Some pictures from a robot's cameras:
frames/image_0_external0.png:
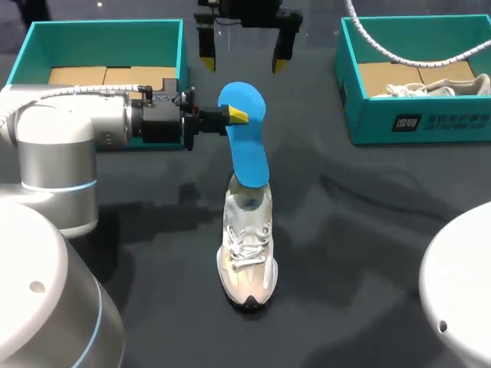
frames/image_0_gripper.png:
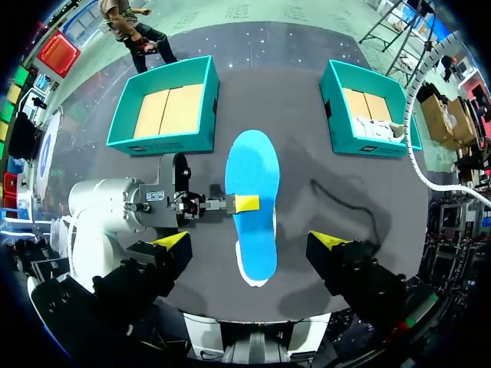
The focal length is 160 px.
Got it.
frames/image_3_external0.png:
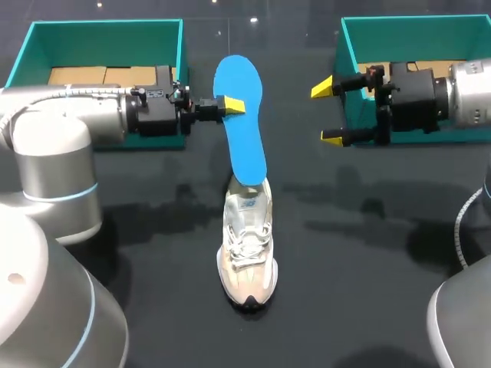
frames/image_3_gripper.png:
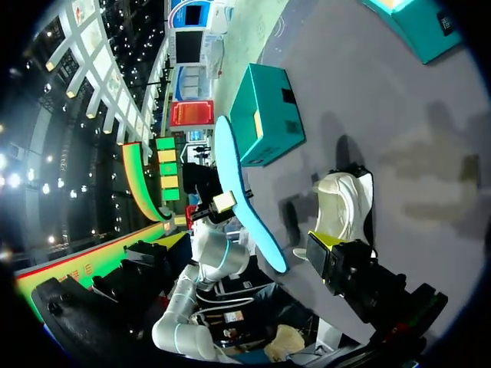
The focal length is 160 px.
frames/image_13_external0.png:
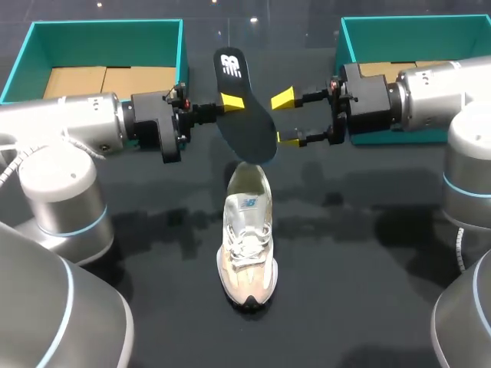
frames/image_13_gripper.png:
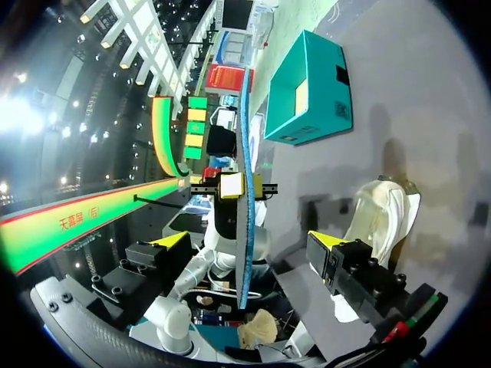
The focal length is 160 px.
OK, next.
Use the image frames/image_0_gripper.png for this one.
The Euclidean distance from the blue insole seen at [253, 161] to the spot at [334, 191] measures 35 cm.
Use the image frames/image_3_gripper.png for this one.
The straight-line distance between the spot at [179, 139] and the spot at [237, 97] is 767 cm.
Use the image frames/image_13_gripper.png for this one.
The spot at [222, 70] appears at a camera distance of 639 cm.
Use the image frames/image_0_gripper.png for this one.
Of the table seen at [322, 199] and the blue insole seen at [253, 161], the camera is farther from the table.
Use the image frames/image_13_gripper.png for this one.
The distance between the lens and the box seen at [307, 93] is 31 cm.
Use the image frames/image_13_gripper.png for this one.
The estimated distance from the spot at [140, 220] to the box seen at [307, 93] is 821 cm.
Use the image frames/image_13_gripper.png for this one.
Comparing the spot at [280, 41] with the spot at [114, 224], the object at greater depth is the spot at [114, 224].
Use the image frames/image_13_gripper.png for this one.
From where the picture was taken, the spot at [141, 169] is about 631 cm away.
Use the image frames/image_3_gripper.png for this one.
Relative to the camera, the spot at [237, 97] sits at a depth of 67 cm.
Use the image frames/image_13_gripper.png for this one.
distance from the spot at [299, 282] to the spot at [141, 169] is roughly 779 cm
